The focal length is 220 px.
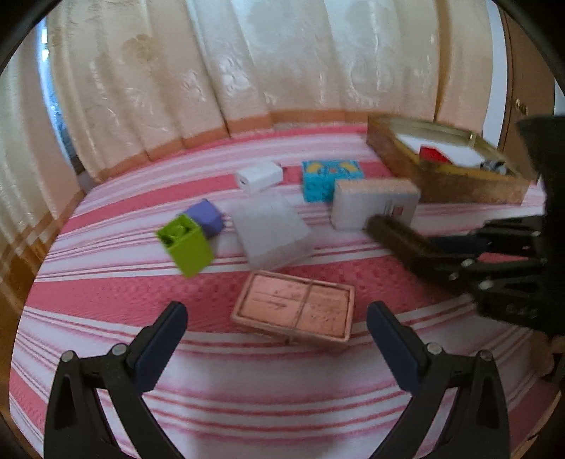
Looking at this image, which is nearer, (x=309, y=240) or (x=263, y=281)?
(x=263, y=281)

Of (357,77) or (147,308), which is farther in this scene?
(357,77)

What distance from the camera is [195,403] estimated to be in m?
0.106

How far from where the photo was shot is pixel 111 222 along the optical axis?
0.264 m

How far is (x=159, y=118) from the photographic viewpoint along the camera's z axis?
1.119 ft

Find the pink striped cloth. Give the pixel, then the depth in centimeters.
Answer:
(106, 318), 15.3 centimeters

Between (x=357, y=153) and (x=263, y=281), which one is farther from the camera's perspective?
(x=357, y=153)

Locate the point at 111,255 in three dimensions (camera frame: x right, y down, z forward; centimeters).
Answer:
(-20.7, 1.8, 21.2)

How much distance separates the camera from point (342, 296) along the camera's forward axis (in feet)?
0.436

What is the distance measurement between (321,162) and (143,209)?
0.816ft

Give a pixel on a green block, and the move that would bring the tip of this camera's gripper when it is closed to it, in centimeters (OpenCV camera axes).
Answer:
[185, 245], offset (-6.9, -3.1, 2.4)

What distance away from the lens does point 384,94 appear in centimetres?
34.1

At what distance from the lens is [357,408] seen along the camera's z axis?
0.094 meters

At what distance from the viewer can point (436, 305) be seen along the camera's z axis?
12.8 centimetres

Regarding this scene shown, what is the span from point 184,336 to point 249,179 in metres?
0.172

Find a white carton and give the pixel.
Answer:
(374, 203)

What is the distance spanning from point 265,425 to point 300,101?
0.482 m

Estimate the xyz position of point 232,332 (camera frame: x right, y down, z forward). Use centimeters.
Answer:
(-3.1, 6.4, 14.1)

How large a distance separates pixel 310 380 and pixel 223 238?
147mm

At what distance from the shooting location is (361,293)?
0.148m

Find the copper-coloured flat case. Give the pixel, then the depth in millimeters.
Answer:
(295, 305), 132 millimeters
